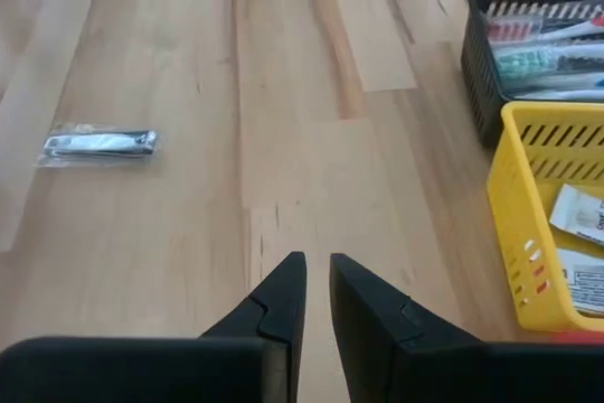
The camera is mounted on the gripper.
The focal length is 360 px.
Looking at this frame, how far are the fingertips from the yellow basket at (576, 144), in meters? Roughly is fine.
0.18 meters, roughly.
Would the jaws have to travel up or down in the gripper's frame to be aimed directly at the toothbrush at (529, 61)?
Move the gripper up.
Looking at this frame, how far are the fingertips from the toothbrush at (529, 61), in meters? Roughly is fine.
0.22 meters, roughly.
